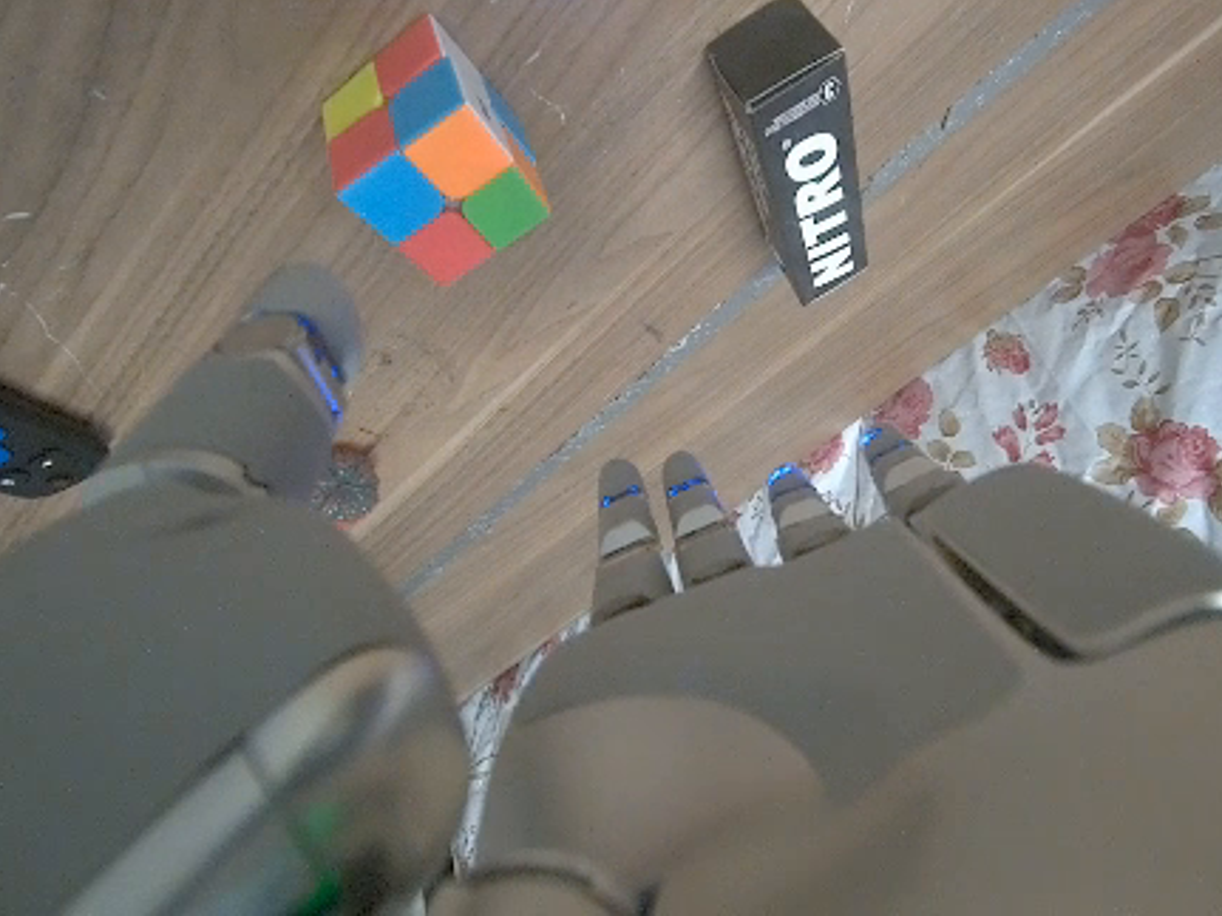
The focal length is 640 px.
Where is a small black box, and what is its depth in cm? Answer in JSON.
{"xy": [792, 148], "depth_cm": 26.0}
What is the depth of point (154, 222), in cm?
22.8
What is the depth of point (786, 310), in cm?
42.7
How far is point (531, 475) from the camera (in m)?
0.46
